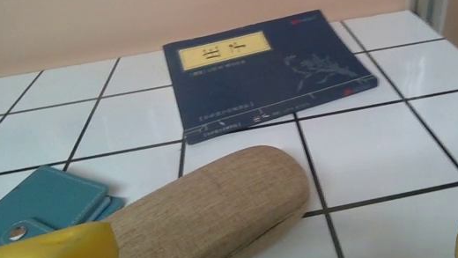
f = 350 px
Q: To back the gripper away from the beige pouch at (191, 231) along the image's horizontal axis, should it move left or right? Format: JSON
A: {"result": "right"}
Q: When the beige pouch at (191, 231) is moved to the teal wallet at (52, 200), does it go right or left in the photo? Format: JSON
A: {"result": "left"}
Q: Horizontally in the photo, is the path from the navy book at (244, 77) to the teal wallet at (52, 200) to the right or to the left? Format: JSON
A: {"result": "left"}
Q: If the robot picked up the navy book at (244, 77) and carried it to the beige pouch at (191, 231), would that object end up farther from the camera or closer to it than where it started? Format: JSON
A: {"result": "closer"}
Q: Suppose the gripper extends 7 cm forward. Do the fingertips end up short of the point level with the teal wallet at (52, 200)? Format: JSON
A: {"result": true}
